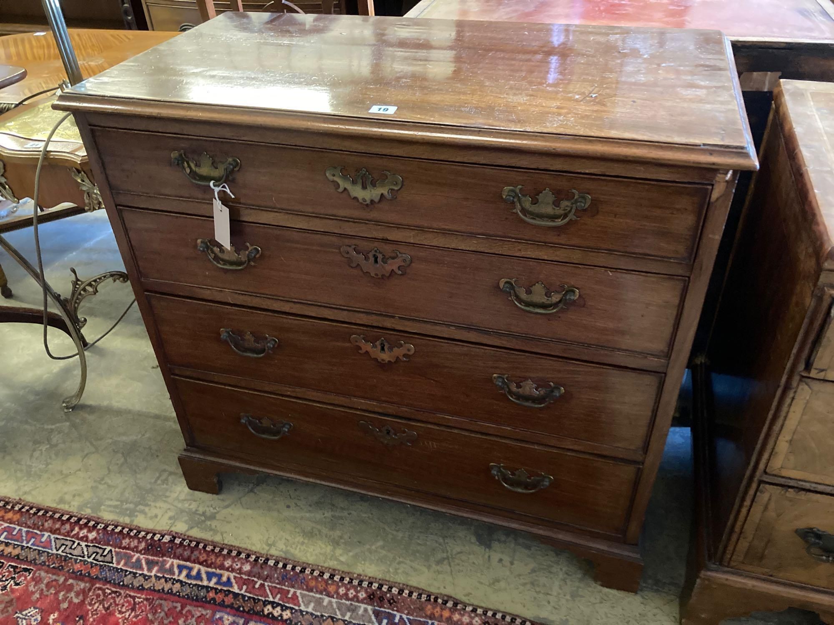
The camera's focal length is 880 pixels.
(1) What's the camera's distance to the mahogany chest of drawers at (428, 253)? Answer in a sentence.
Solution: The distance from the camera to the mahogany chest of drawers at (428, 253) comes out to 1.18 metres.
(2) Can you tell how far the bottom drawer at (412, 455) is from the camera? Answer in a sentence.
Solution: The z-distance from the camera to the bottom drawer at (412, 455) is 1.43 metres.
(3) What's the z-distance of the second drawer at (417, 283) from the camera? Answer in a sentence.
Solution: Looking through the camera, the second drawer at (417, 283) is about 1.21 metres away.
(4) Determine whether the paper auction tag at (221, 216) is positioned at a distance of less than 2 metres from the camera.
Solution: Yes.
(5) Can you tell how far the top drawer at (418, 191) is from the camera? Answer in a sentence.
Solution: In this image, the depth of the top drawer at (418, 191) is roughly 1.13 metres.
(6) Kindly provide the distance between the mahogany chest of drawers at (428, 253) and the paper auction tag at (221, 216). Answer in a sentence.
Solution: The segment joining the mahogany chest of drawers at (428, 253) and the paper auction tag at (221, 216) has a length of 0.29 metres.
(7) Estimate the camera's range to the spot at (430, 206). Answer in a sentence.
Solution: Seen from the camera, the spot at (430, 206) lies at a depth of 1.14 metres.
